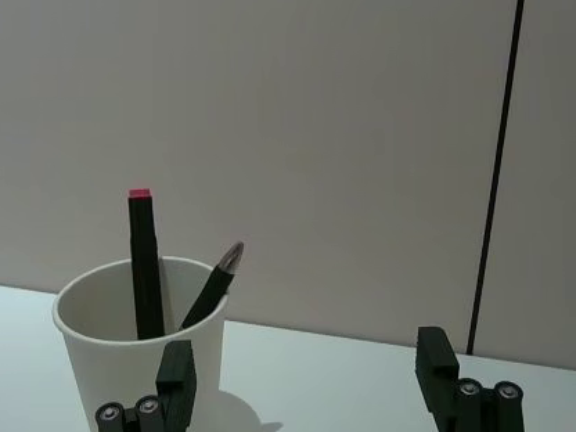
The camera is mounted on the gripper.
How far away does the surface at (496, 238) sit from the point where this was shot? A rough figure will do. 39 centimetres
Tell me if the surface at (187, 362) is beyond 11 centimetres from the camera. Yes
Compute the depth of the surface at (457, 133) in camera coordinates. A rough figure will do. 37 centimetres
Which one is closer to the lens, the surface at (449, 201) or the surface at (132, 320), in this image? The surface at (132, 320)
